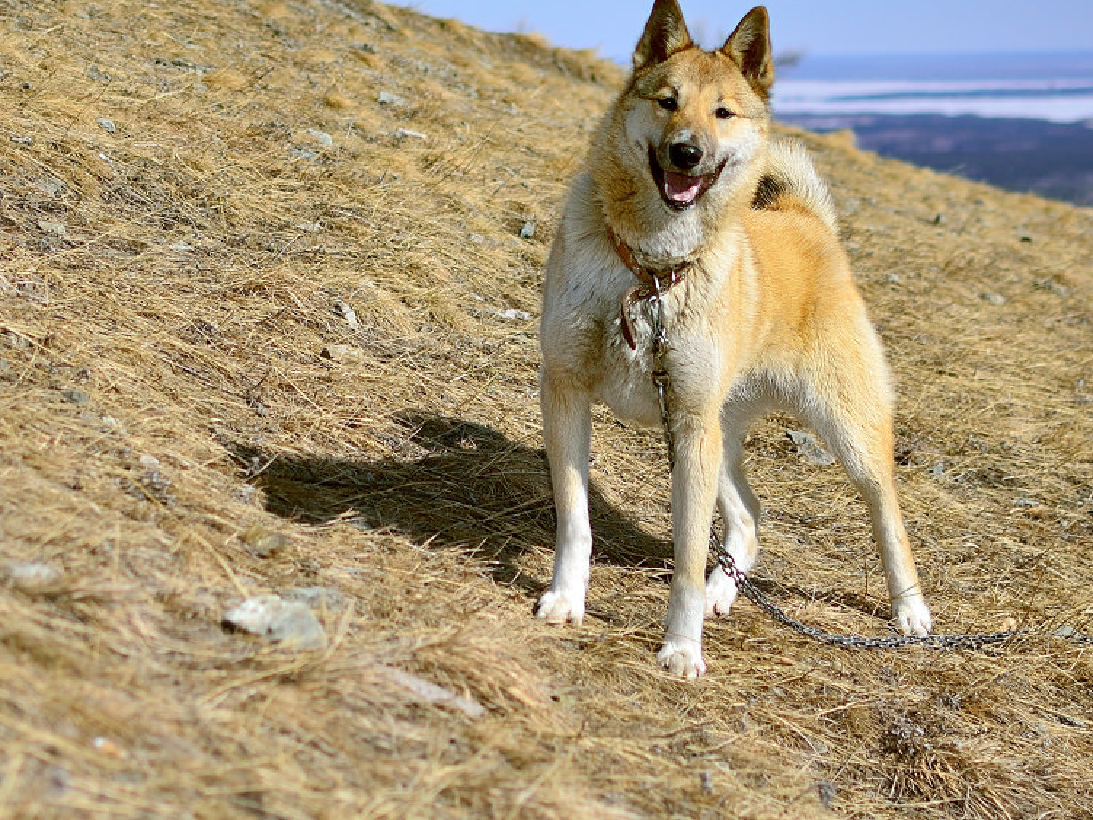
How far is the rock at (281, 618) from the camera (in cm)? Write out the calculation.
Edge pixels: (225, 612), (326, 642)
True size ≈ 28.3 cm
Size in the image = √((326 − 225)² + (642 − 612)²) = 105 px
Focal length ≈ 1150 px
Distance = focal length × true size ÷ size in the image = 1150 × 28.3 ÷ 105 = 310.0 cm
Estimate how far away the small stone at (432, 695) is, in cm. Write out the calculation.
Edge pixels: (381, 672), (483, 714)
True size ≈ 29.5 cm
Size in the image = √((483 − 381)² + (714 − 672)²) = 110 px
Distance = focal length × true size ÷ size in the image = 1150 × 29.5 ÷ 110 = 308.4 cm
